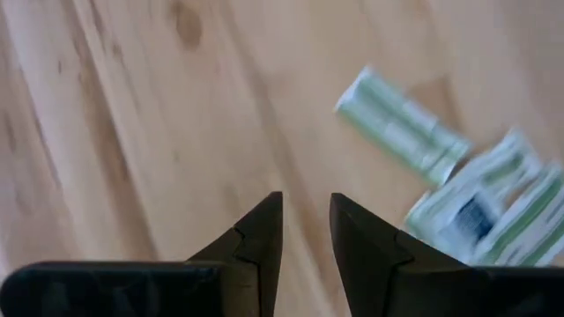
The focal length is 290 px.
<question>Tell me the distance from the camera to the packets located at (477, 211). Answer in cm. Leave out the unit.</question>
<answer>17.7</answer>
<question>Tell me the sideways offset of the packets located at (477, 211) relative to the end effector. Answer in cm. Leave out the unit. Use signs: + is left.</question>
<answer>-11.1</answer>
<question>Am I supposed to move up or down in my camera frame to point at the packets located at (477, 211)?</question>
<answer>down</answer>
